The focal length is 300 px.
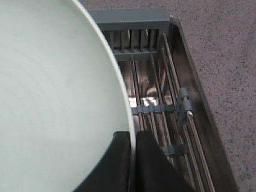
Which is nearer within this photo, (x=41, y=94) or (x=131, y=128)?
(x=131, y=128)

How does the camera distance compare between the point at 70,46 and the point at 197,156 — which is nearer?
the point at 70,46

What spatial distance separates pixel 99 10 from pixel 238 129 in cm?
29.2

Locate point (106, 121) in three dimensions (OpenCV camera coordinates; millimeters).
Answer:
(-9, 11, 137)

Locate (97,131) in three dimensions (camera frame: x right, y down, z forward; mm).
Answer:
(-14, 17, 139)

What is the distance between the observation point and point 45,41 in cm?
14.6

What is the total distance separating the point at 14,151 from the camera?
151mm

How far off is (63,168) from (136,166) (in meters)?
0.053

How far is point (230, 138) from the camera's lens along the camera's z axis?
1.097 feet

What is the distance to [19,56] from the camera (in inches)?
5.91

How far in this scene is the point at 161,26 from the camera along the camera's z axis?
1.587 feet

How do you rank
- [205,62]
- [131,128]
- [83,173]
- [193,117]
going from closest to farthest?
[131,128] → [83,173] → [193,117] → [205,62]

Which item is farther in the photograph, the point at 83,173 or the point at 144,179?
the point at 83,173

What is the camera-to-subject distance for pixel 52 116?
0.146 meters

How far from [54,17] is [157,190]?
3.90 inches

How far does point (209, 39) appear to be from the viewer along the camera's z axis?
0.446m

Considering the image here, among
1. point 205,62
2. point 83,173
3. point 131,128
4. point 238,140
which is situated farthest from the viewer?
point 205,62

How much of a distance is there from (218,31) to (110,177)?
422 millimetres

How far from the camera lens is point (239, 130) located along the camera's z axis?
0.342m

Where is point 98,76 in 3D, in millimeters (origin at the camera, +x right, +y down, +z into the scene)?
(-14, -9, 138)

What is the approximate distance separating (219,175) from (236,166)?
0.066ft

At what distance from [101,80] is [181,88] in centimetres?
27.0

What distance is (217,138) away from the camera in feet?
1.100
